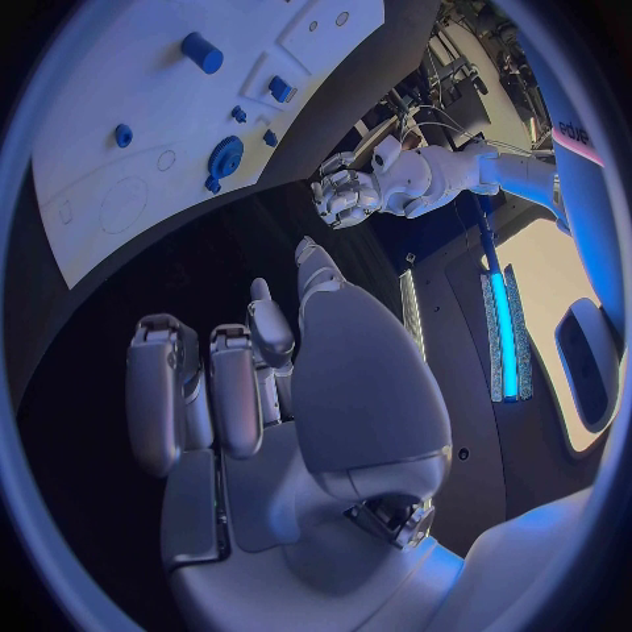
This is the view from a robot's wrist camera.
Estimate the distance from the camera to the gear at (224, 158). In metres, please. Digits only.
Answer: 0.196
Estimate the distance from the camera to pixel (383, 225). In metres, please. Digits only.
Answer: 2.387
How much farther away does pixel (277, 148) sit than pixel (195, 188), in metres? Digits only.
Answer: 0.106
Along the viewing direction, how far away is pixel (408, 258), in metres? Digits only.
Answer: 2.476
Between the gear at (224, 158) and pixel (166, 190), what's the distance, in metres? Digits only.
Answer: 0.088
Range to pixel (166, 190), in metres? Digits only.
Answer: 0.159
What's the depth to pixel (450, 295), in metres? Digits only.
Answer: 1.671
how far away is pixel (361, 235) from pixel (450, 295)
In metres, please. Digits only.
Answer: 1.213
